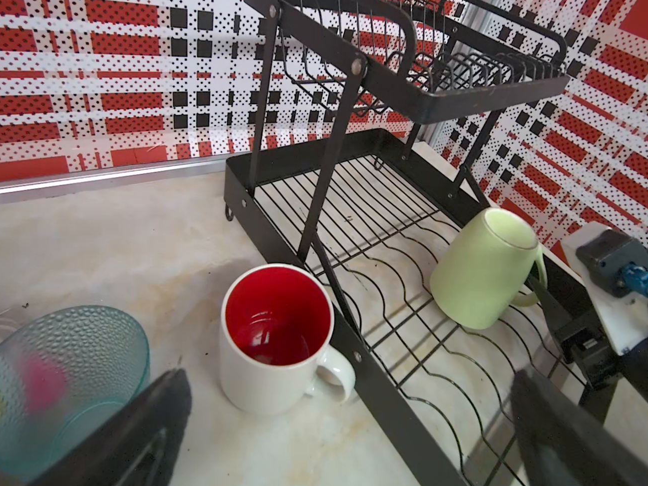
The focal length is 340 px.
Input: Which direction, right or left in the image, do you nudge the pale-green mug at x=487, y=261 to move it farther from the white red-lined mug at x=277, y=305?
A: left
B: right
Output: B: right
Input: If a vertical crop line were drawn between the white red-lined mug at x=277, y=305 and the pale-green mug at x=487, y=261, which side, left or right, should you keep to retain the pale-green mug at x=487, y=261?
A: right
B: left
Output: A: right
